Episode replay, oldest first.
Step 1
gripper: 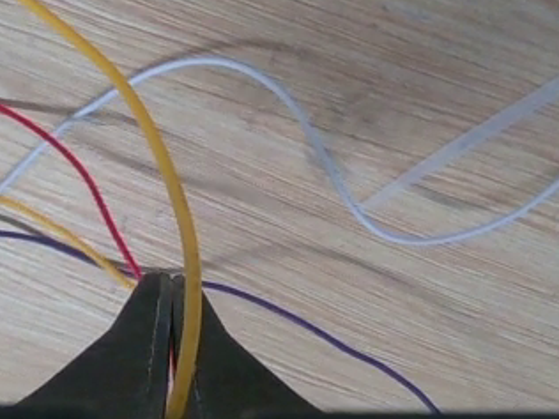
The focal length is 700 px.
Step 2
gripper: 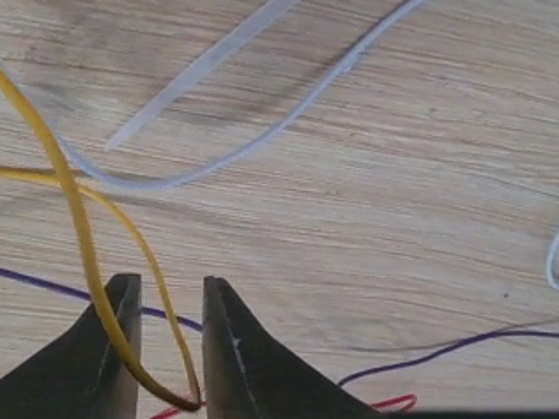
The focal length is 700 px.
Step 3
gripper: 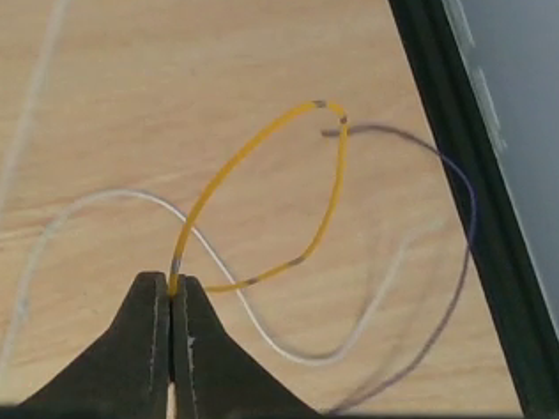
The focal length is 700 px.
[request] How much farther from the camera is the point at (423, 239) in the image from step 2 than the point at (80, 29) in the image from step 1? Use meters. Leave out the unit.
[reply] 0.056
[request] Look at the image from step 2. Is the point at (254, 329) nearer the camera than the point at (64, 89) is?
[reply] Yes
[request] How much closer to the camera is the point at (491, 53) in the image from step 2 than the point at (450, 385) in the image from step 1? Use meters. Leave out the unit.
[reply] 0.045
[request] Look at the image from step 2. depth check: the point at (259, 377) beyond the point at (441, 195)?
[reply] No
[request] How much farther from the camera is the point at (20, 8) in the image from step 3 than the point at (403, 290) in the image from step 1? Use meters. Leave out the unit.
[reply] 0.101
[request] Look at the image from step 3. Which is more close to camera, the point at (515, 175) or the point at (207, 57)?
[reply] point at (207, 57)
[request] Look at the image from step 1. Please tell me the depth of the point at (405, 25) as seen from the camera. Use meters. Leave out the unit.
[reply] 0.183
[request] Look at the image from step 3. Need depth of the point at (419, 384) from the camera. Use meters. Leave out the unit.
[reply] 0.370
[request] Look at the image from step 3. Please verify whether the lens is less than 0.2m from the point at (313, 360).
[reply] No
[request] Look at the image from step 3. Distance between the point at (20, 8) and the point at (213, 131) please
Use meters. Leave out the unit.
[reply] 0.111
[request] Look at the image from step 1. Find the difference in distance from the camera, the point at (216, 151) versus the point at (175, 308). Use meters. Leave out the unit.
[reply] 0.074
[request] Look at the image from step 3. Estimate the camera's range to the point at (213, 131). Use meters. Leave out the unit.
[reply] 0.347
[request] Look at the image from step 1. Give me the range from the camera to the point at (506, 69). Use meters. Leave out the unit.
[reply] 0.190
